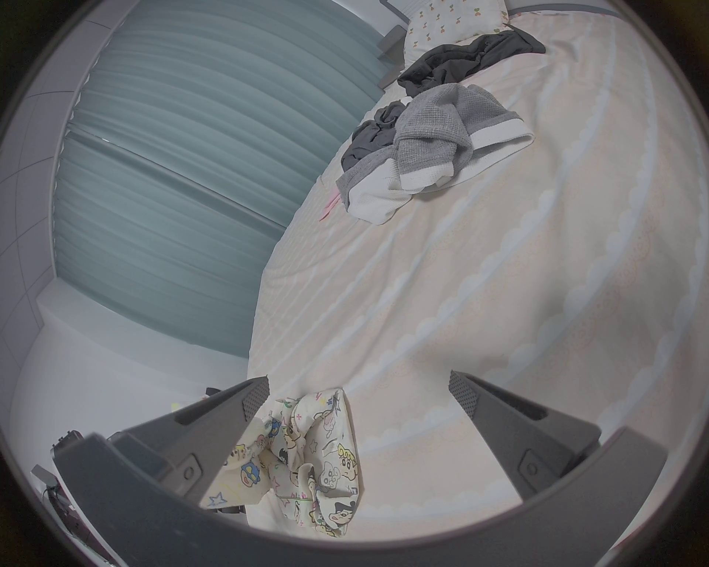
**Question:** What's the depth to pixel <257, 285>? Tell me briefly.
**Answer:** Pixel <257, 285> has a depth from the camera of 1.643 metres.

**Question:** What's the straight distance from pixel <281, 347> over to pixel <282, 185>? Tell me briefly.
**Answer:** The Euclidean distance from pixel <281, 347> to pixel <282, 185> measures 1.216 metres.

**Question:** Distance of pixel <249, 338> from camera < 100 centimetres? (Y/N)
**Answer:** N

